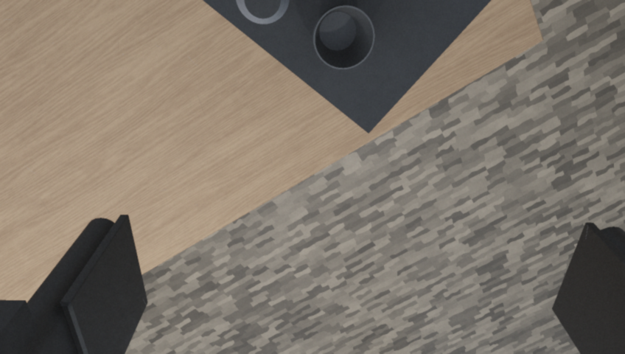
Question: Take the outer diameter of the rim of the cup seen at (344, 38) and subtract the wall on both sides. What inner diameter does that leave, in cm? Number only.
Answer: 5.9

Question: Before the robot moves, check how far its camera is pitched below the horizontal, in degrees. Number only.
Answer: 62

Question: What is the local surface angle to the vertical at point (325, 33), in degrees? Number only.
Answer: 90

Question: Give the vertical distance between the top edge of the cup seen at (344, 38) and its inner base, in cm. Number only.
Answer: 4.4

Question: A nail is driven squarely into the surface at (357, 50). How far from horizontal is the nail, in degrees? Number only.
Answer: 15

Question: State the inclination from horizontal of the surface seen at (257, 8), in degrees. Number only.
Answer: 0

